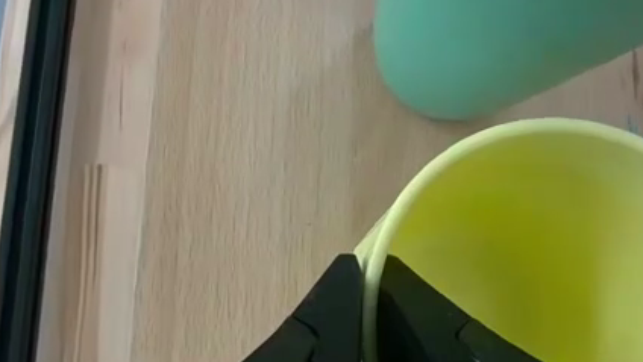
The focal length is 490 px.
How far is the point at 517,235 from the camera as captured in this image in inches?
5.44

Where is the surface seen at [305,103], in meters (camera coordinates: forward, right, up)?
(0.192, -0.006, 0.030)

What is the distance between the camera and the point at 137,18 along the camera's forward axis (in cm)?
33.9

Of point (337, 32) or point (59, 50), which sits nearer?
point (337, 32)

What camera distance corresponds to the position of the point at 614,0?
3.38 inches

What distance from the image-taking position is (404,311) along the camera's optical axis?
3.01 inches

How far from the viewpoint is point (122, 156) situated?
1.053 ft

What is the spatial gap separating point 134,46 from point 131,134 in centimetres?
6.1

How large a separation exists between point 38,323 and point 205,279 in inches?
7.22

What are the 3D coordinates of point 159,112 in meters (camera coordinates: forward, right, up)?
(0.186, -0.060, 0.025)

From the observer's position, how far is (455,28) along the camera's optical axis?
12.6 cm

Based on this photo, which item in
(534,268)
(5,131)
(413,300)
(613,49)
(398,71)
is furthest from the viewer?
(5,131)

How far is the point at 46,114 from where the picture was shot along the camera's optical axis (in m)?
0.311

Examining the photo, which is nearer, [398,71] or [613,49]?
[613,49]

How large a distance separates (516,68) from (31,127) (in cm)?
29.2

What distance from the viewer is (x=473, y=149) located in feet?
0.344

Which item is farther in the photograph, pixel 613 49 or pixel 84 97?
pixel 84 97

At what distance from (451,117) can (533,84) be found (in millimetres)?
52

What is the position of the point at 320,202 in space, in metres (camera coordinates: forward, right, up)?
(0.186, 0.000, -0.008)

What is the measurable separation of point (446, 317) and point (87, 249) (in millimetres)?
288

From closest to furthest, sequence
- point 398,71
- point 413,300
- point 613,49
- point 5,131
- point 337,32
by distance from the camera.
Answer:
1. point 413,300
2. point 613,49
3. point 398,71
4. point 337,32
5. point 5,131

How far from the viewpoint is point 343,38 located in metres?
0.199
